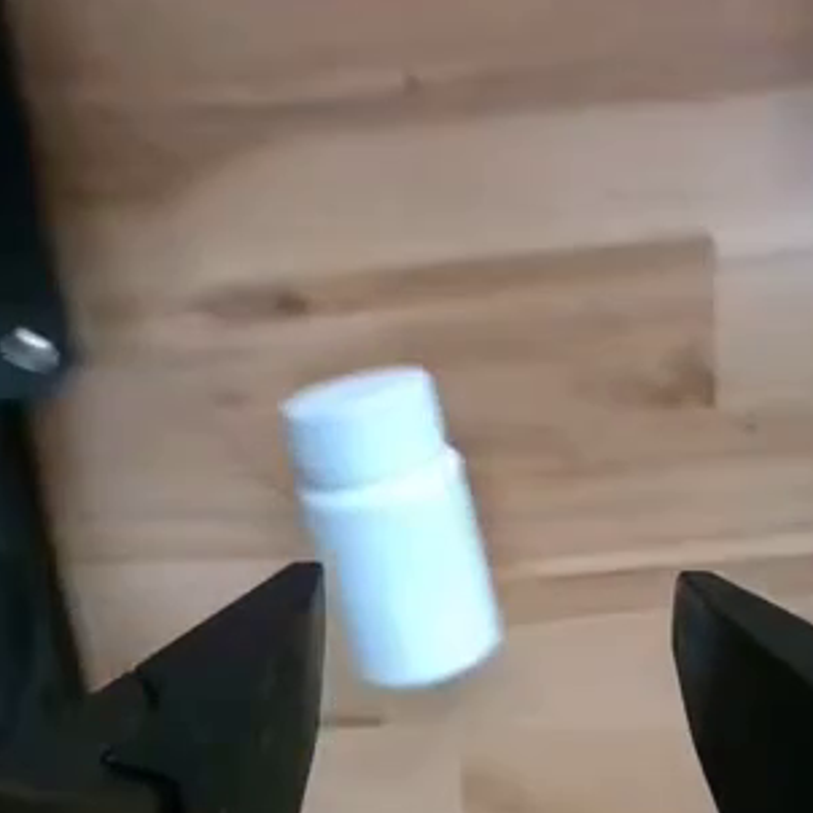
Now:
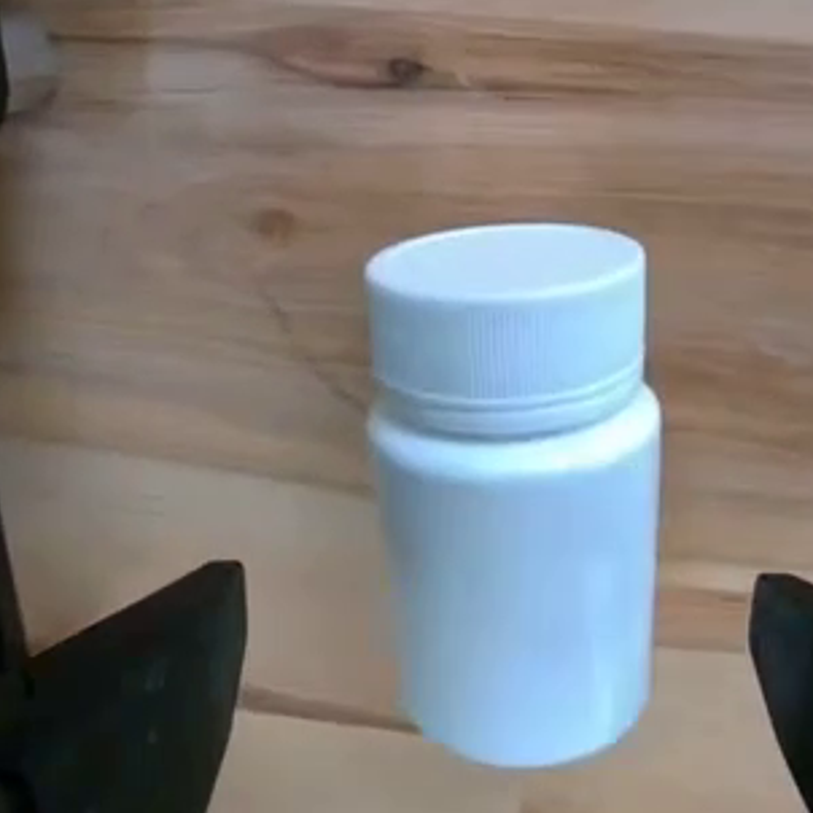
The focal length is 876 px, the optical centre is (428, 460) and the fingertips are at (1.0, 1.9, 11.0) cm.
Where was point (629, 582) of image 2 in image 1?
[465, 557]
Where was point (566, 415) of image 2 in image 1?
[407, 465]
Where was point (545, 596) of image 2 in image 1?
[419, 568]
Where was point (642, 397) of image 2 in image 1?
[447, 451]
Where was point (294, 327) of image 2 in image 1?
[250, 457]
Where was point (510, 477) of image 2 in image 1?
[386, 503]
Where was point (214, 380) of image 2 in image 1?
[204, 500]
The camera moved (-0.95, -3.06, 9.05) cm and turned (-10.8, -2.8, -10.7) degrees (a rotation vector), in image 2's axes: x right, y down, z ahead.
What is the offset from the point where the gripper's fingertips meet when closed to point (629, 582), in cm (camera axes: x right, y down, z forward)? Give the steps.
Same point in image 1: (465, 557)
Lens distortion: small
Corrected for the turn = (465, 557) rotated by (10.8, 2.8, 10.7) degrees = (504, 402)
Disparity in y = 402 - 582 = -180 px
Pixels from centre = 402 - 460 = -58 px
Depth = (focal length × move down - pixels from centre × move ahead) / disparity = (876 × (-3.06) - (-58) × 9.05) / (-180) = (-2680.56 - (-524.9)) / (-180) = -2155.66 / (-180) = 12.0 cm
Right of the camera = (x - centre x) × depth / focal length = (629 - 428) × 12.0 / 876 = 2.8 cm
Down from the camera = (y - centre y) × depth / focal length = (582 - 460) × 12.0 / 876 = 1.7 cm
Offset = (right, down, depth) - fingertips = (2.8, 1.7, 12.0) - (1.0, 1.9, 11.0) = (1.8, -0.2, 1.0) cm
Between the fingers? maybe
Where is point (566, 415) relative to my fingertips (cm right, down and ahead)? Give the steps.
Same point in image 1: (407, 465)
Lens distortion: small
Corrected for the turn = (407, 465) rotated by (10.8, 2.8, 10.7) degrees = (465, 299)
Disparity in y = 299 - 415 = -116 px
Pixels from centre = 299 - 460 = -161 px
Depth = (focal length × move down - pixels from centre × move ahead) / disparity = (876 × (-3.06) - (-161) × 9.05) / (-116) = (-2680.56 - (-1457.05)) / (-116) = -1223.51 / (-116) = 10.5 cm
Right of the camera = (x - centre x) × depth / focal length = (566 - 428) × 10.5 / 876 = 1.7 cm
Down from the camera = (y - centre y) × depth / focal length = (415 - 460) × 10.5 / 876 = -0.5 cm
Offset = (right, down, depth) - fingertips = (1.7, -0.5, 10.5) - (1.0, 1.9, 11.0) = (0.7, -2.4, -0.5) cm
Between the fingers? no
